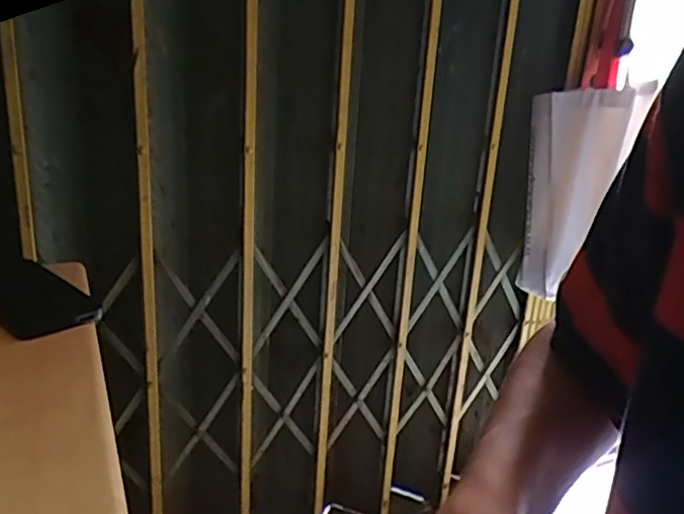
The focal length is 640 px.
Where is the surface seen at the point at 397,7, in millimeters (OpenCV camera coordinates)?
(86, -391, 1003)

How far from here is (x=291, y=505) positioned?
132.0 cm

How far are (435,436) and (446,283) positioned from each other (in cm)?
42.9

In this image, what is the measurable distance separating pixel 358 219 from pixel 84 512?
33.91 inches

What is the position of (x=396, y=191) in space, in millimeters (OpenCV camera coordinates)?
(97, -116, 1142)

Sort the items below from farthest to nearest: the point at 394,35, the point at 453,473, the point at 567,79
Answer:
the point at 453,473 > the point at 567,79 > the point at 394,35

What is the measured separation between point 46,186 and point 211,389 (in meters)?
0.429

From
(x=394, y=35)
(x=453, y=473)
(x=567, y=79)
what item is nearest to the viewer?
(x=394, y=35)

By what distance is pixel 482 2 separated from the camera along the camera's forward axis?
1041 mm

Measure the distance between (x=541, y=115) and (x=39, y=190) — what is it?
0.844m

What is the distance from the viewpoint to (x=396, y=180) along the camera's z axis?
3.712 ft

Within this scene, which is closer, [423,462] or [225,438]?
[225,438]

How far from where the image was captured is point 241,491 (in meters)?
1.217

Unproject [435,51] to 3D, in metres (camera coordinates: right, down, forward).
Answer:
(0.154, -0.339, 1.055)

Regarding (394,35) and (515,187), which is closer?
(394,35)

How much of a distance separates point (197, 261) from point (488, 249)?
558 millimetres

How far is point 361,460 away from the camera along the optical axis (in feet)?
4.363

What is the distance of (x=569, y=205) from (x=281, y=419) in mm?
659

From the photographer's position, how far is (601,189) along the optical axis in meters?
1.171

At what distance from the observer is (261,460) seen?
120.4 centimetres

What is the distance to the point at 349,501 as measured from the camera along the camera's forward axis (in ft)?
4.562

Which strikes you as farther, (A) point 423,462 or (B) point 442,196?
(A) point 423,462

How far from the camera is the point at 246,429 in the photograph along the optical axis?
1168 millimetres
